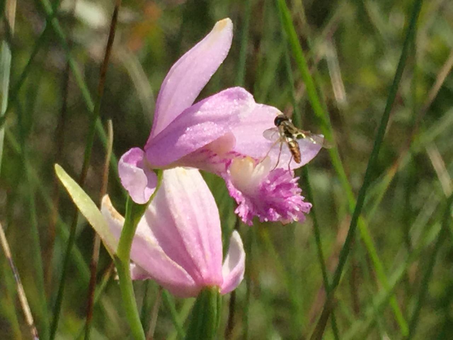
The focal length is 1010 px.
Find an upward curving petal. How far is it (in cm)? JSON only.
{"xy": [191, 75], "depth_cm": 14.5}
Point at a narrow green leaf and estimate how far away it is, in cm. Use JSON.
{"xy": [87, 209], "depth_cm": 14.3}
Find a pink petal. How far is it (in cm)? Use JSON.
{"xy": [187, 226], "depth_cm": 14.9}
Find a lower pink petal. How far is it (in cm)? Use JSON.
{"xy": [233, 265], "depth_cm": 15.4}
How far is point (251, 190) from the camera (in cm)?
14.3
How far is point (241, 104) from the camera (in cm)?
13.9
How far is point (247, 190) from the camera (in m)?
0.143
